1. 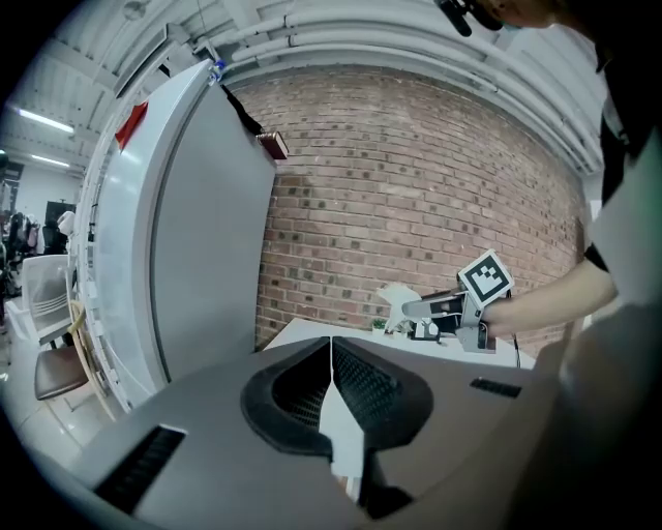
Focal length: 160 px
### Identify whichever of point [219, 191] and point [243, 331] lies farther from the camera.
point [243, 331]

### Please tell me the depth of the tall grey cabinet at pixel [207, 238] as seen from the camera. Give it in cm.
37.5 cm

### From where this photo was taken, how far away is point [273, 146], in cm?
54.4 cm

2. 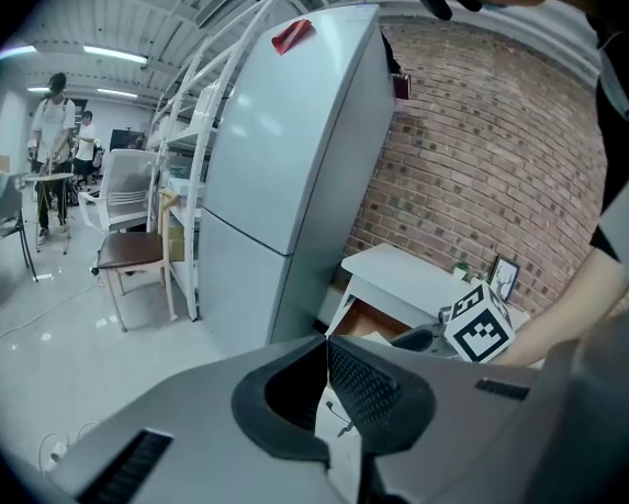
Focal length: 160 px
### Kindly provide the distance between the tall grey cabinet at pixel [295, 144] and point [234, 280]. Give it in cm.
49.1 cm

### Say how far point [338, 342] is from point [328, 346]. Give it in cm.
0.9 cm

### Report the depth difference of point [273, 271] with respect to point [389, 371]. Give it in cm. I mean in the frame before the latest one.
71.2 cm

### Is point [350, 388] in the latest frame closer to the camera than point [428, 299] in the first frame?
yes

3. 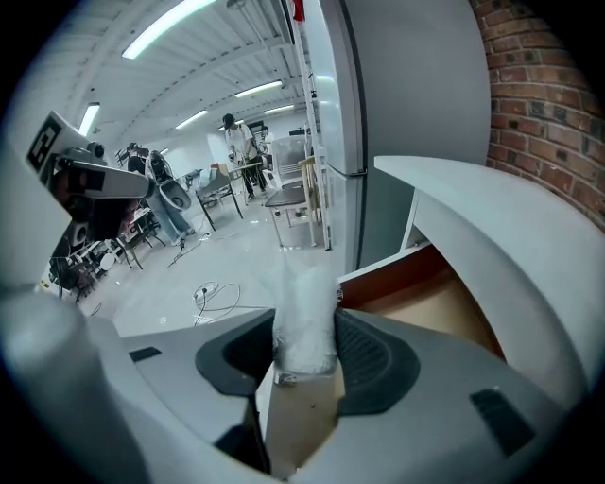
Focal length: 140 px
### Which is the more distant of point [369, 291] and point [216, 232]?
point [216, 232]

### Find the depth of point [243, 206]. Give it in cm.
242.0 cm

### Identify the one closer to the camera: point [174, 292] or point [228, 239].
point [174, 292]

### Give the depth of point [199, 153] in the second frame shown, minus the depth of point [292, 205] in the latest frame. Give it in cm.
-45.4 cm

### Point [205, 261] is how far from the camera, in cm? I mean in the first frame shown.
38.0 cm

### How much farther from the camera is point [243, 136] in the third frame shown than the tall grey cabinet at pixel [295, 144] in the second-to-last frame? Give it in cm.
161.5 cm

